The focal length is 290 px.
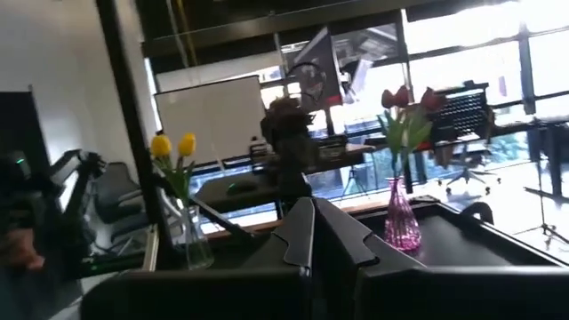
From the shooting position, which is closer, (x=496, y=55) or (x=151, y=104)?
(x=151, y=104)

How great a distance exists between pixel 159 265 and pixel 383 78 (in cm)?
380.6

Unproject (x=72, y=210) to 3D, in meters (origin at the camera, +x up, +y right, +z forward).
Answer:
(-0.130, -0.573, 0.752)

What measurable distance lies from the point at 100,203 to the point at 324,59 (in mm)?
3001

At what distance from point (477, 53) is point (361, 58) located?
1.595 m

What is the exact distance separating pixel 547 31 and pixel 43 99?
5.848 m

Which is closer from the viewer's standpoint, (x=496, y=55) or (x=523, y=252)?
(x=523, y=252)

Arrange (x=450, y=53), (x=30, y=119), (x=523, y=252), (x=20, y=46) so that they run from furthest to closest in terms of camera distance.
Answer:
(x=450, y=53)
(x=20, y=46)
(x=30, y=119)
(x=523, y=252)

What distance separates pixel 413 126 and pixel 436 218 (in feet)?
0.917

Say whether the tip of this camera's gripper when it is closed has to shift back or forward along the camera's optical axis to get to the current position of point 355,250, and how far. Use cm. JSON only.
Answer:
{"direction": "back", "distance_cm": 4.3}

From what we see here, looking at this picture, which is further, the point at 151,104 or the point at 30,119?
the point at 151,104

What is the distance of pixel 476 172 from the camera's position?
3597 mm

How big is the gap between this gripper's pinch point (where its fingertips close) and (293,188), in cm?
63.9

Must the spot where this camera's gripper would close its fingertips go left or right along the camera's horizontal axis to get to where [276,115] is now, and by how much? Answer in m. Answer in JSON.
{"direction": "left", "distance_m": 0.036}

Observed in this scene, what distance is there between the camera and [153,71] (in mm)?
3640

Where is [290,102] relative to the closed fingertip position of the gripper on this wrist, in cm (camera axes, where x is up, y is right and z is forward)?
(13.5, -1.0, 47.1)

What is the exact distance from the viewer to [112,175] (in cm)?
343.9

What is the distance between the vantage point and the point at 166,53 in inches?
142.47

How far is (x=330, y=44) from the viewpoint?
115.0 centimetres

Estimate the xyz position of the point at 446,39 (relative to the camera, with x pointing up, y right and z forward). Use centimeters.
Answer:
(163.1, 210.9, 384.9)

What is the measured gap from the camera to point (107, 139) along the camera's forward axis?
11.251 ft

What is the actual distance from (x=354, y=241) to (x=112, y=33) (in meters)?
0.832

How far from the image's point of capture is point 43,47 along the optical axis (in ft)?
8.912

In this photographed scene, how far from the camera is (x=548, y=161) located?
2.889 meters

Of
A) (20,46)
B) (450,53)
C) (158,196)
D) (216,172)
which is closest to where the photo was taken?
(158,196)

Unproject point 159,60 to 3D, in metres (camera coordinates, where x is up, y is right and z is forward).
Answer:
(1.262, -1.647, 3.623)

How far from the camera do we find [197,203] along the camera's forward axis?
2.444 ft
